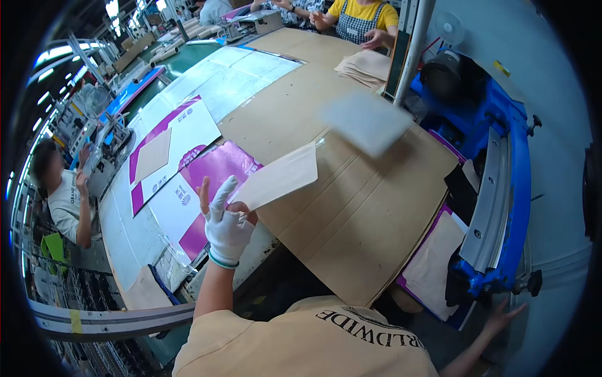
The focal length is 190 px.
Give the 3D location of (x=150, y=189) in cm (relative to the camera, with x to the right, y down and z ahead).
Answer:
(-56.6, -0.9, 55.1)

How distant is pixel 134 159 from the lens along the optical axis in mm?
642

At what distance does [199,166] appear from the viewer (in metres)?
0.555

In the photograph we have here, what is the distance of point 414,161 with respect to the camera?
0.492m

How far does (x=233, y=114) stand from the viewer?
0.627 metres

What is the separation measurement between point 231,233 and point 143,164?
68.3cm

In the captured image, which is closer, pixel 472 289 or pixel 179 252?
pixel 472 289

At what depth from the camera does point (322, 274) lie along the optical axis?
404 mm

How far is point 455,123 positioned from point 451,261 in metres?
0.515

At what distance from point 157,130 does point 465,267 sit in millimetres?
1125

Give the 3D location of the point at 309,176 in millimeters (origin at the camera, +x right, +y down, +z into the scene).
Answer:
(8, -23, 287)

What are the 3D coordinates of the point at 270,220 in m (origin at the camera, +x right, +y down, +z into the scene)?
(-0.079, 0.070, 0.459)

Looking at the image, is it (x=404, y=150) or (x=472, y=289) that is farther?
(x=404, y=150)

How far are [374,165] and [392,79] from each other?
29.1 cm

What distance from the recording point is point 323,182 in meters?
0.476

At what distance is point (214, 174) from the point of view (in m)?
0.539

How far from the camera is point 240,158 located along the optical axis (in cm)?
54.1

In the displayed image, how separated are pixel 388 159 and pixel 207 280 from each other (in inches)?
20.39

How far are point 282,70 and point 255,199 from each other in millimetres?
664

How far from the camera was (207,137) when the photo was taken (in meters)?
0.587
